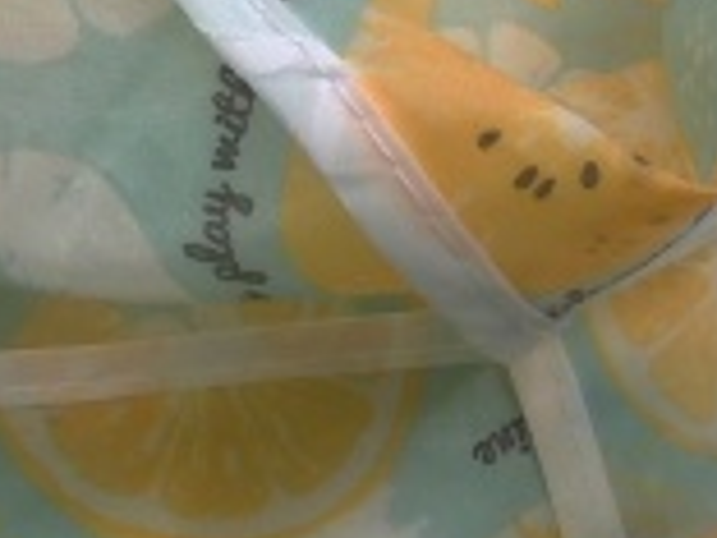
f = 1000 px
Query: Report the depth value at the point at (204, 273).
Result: About 9.8 centimeters.
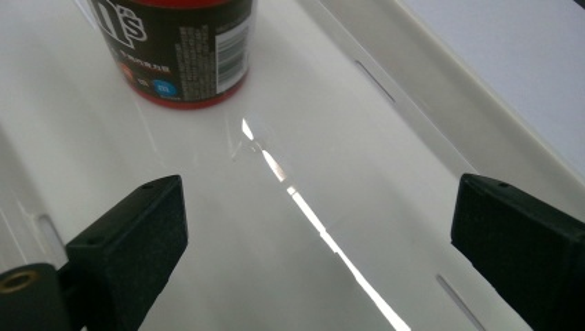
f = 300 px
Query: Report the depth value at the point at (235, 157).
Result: About 14.5 centimeters.
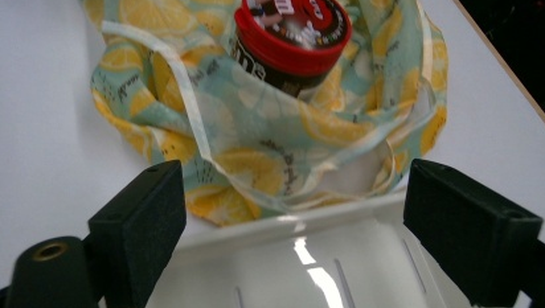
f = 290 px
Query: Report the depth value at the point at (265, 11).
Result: About 14.9 centimeters.
